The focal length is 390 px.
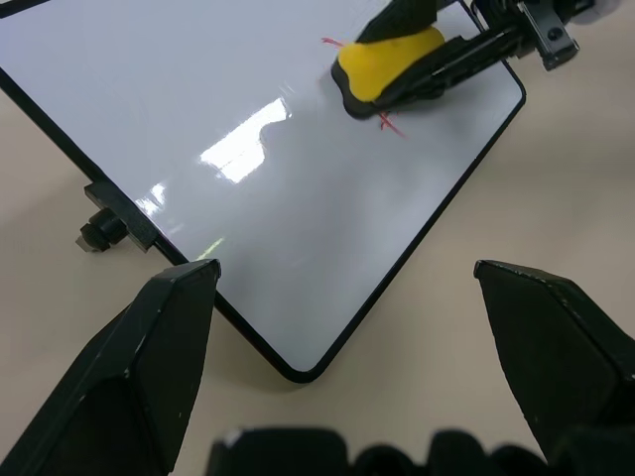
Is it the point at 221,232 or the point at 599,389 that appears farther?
the point at 221,232

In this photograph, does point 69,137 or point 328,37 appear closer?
point 69,137

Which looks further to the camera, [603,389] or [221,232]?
[221,232]

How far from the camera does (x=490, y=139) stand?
9.56 inches

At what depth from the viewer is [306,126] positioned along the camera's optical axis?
185mm

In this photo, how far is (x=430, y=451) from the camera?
2.24 inches

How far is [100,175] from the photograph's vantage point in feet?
0.452

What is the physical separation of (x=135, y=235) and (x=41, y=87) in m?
0.059

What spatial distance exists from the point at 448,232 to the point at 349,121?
86 millimetres

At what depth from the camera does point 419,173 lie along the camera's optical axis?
0.212 m

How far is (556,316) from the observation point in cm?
7.2

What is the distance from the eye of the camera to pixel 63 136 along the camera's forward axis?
0.439 ft

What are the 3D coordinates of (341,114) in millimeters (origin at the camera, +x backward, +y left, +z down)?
(-196, -12, -63)

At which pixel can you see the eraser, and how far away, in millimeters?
[386,63], 196 millimeters

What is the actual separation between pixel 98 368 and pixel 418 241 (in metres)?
0.169

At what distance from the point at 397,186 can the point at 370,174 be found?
0.017m

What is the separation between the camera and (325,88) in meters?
0.195

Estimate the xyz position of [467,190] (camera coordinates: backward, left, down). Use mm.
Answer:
(-243, -94, -30)
